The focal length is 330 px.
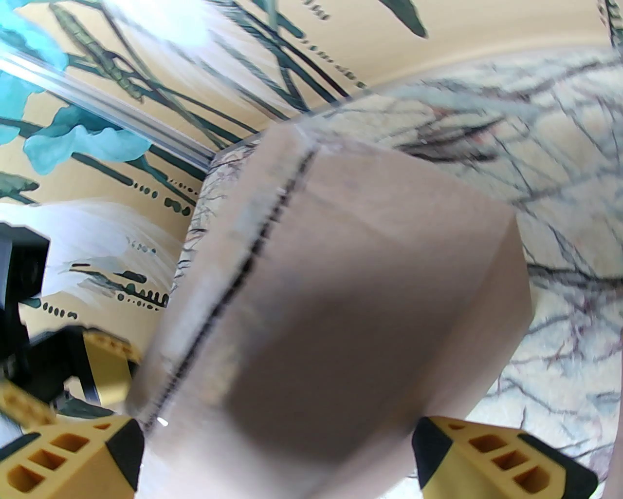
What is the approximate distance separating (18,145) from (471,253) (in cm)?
67.3

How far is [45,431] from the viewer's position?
0.062 meters

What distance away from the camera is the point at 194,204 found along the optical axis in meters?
0.690

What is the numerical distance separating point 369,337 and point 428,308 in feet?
0.054

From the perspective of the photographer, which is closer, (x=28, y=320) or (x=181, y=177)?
(x=28, y=320)

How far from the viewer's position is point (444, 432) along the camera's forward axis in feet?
0.230

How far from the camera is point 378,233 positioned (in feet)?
0.270

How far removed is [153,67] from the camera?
0.430 metres

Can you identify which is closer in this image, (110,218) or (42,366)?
(42,366)

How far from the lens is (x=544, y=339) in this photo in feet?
0.503

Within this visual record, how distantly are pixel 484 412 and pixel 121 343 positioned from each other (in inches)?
10.59

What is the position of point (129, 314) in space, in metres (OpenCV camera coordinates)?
(-0.296, 0.121, 0.587)

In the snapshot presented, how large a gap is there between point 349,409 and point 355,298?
0.029 metres

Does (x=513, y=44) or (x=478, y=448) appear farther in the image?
(x=513, y=44)

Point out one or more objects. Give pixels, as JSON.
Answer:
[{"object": "dark slit", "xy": [263, 234]}]

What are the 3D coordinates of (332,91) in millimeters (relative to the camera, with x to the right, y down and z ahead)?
(73, -226, 415)

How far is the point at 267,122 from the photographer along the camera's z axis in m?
0.532

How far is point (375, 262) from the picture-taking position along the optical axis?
8.1cm
